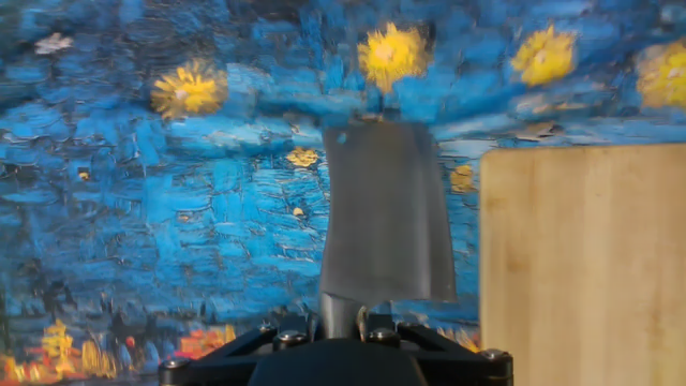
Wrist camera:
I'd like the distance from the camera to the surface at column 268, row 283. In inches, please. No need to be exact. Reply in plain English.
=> Looks like 16 inches.
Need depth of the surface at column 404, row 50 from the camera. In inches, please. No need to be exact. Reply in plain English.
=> About 15 inches.
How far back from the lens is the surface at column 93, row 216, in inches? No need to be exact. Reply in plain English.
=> Somewhere near 16 inches.
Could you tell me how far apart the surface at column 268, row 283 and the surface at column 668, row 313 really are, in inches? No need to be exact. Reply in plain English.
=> It comes to 13 inches.
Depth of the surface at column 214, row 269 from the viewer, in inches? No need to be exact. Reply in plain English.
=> I'd say 16 inches.
